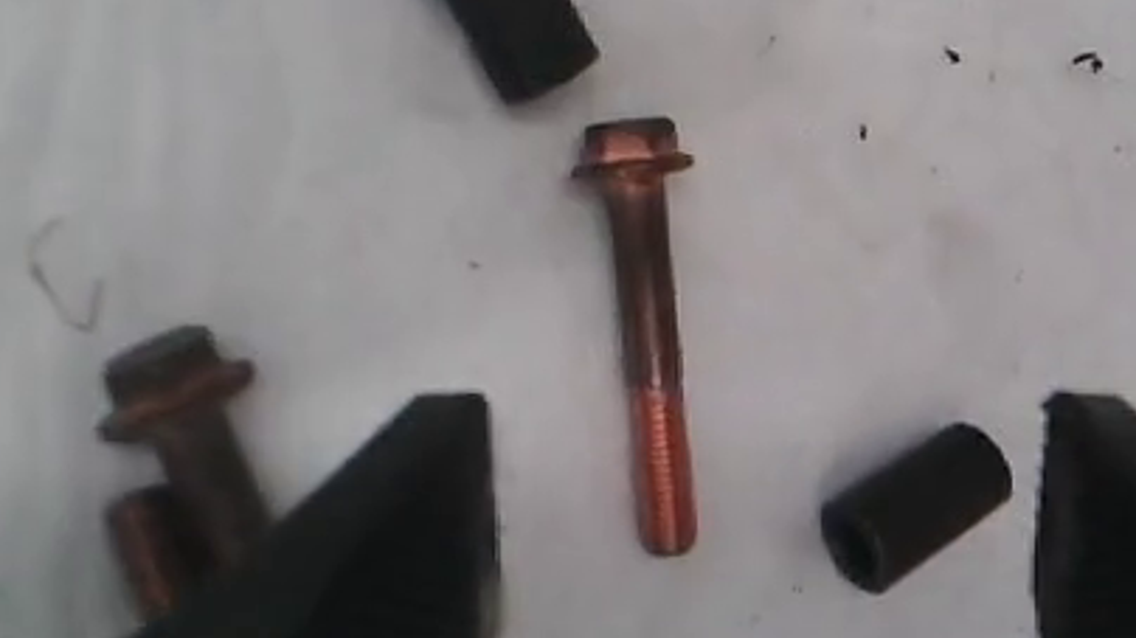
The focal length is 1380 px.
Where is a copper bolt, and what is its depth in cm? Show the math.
Position in the image: (631, 155)
Endpoints: (631, 122), (638, 532)
Size in the image = sqrt((638 - 631)^2 + (532 - 122)^2) = 410 px
Actual size: about 7.0 cm
Depth = focal length * actual size / size in the image = 1380 * 7.0 / 410 = 23.6 cm
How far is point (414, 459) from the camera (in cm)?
10.0
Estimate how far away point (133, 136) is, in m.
0.20
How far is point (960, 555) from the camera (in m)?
0.28
